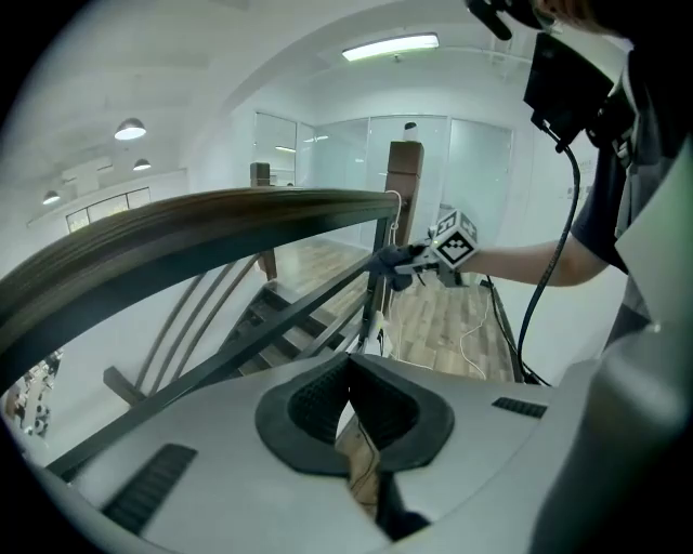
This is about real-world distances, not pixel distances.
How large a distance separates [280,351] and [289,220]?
4.825 ft

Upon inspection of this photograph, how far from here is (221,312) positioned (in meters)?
1.406

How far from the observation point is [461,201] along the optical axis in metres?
1.952

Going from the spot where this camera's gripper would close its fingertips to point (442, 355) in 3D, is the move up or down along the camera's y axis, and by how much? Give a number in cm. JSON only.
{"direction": "down", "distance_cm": 59.5}

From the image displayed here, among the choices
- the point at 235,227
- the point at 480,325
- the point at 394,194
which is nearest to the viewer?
the point at 235,227

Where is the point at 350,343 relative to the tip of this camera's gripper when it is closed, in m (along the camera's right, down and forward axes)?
(0.002, 0.239, 0.549)

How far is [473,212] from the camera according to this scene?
1.918 metres

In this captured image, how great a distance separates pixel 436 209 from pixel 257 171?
2.299 metres

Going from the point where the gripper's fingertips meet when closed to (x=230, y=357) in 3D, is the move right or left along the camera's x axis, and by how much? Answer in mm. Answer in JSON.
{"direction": "left", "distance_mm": 177}

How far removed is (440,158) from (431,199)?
619mm

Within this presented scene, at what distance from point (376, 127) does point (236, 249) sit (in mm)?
3071

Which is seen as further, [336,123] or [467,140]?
[336,123]

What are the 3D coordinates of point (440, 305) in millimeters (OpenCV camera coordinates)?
(1026, 347, 1665)

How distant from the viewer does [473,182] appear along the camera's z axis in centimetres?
177.5

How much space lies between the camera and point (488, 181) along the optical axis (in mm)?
1662

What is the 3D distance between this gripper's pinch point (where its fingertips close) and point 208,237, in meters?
0.169

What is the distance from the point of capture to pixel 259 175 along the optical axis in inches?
49.60

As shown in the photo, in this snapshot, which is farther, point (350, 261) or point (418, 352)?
point (350, 261)

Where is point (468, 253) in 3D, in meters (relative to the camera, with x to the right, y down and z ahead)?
(0.223, -0.039, 0.263)

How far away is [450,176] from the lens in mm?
1904

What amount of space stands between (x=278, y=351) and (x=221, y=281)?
88.1 centimetres

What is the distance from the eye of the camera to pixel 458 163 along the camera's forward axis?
178.4 centimetres

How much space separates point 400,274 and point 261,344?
0.335m

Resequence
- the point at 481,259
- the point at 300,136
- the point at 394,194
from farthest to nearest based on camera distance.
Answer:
the point at 300,136 > the point at 394,194 > the point at 481,259

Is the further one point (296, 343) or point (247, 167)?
point (247, 167)

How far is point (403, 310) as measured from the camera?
1569 millimetres

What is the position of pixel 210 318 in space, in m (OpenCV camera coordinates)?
(-1.357, 0.437, 1.309)
